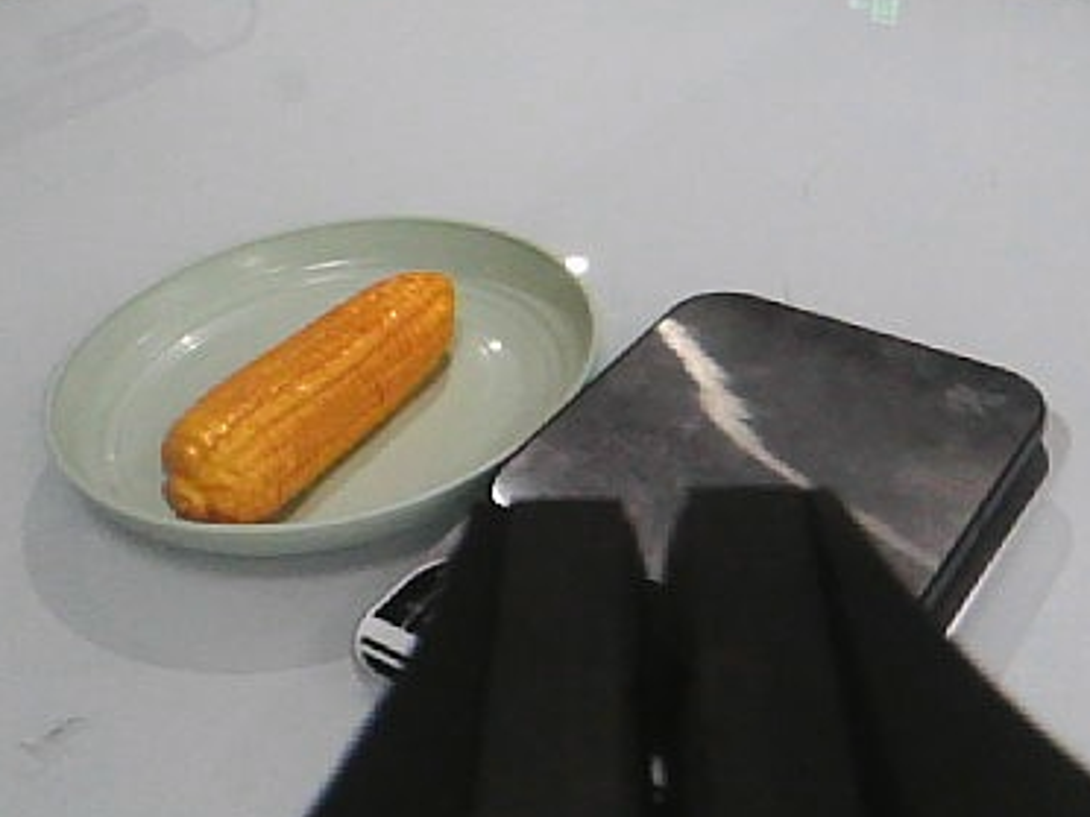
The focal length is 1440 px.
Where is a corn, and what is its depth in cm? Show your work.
Position in the image: (282, 420)
Opposite edges: (273, 350), (356, 444)
Apparent size = sqrt((356 - 273)^2 + (444 - 350)^2) = 125 px
Actual size: about 4.3 cm
Depth = focal length * actual size / apparent size = 1440 * 4.3 / 125 = 49.5 cm
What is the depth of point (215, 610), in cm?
45.2
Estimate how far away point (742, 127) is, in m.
0.73
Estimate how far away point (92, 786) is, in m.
0.40
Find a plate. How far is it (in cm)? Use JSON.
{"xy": [177, 338], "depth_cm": 57.4}
